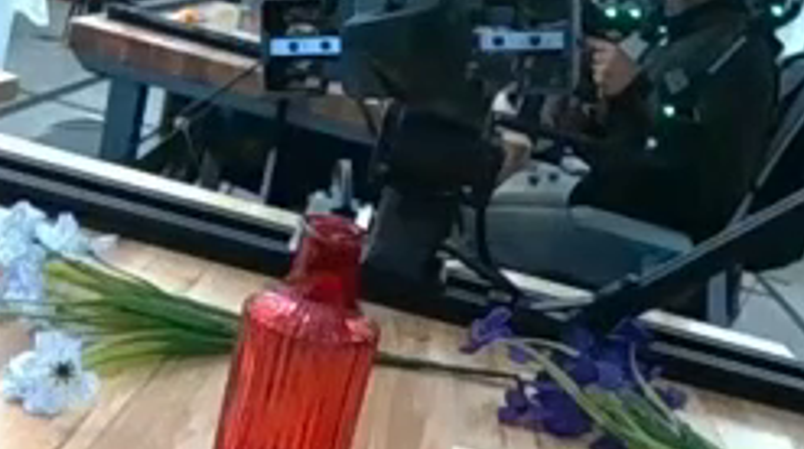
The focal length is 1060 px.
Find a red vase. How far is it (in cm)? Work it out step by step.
Pixel: (310, 340)
Edges: (236, 354), (366, 383)
Apparent size = √((366 − 236)² + (383 − 354)²) = 133 px
True size ≈ 5.6 cm
Depth = focal length × true size ÷ apparent size = 1060 × 5.6 ÷ 133 = 44.6 cm
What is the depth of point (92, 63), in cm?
170.2
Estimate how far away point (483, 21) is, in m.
0.563
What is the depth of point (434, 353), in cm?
69.3
